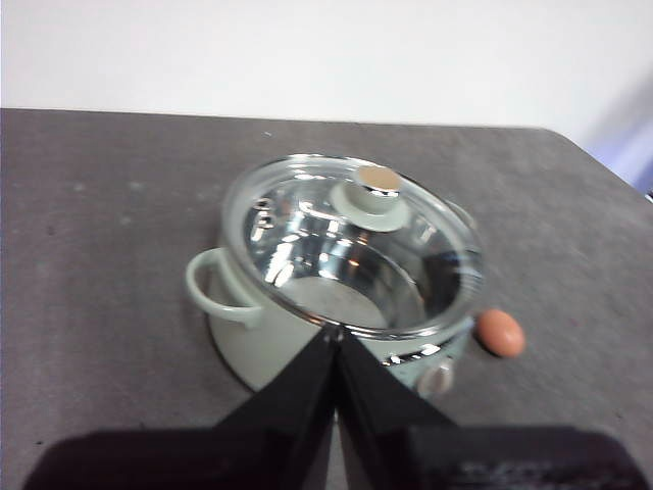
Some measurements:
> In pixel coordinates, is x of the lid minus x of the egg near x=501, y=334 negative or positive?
negative
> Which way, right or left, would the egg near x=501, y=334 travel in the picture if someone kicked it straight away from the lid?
right
